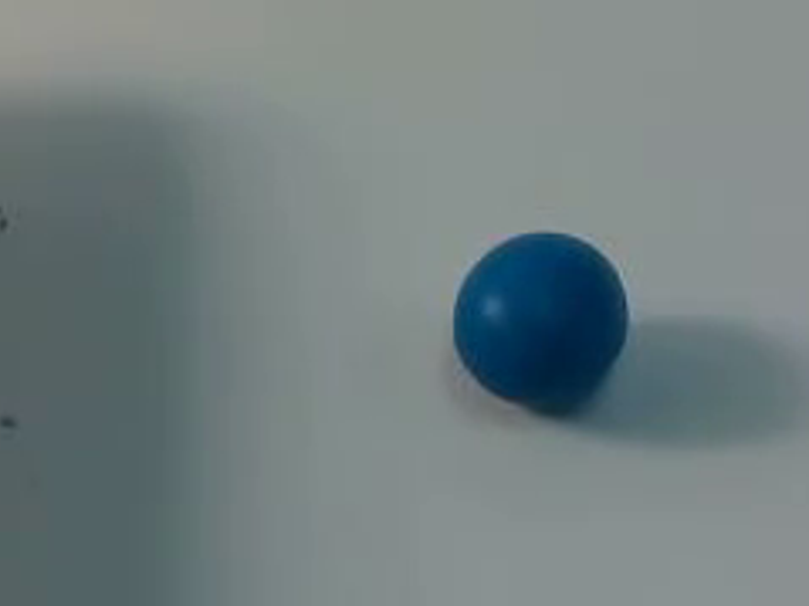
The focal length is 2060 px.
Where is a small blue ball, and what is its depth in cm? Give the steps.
Pixel: (543, 316)
Edges: (458, 286), (621, 351)
Apparent size = √((621 − 458)² + (351 − 286)²) = 175 px
Physical size ≈ 4.2 cm
Distance = focal length × physical size / apparent size = 2060 × 4.2 / 175 = 49.4 cm
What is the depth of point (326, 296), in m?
0.536
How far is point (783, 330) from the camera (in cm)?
51.4
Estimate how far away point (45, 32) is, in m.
0.615
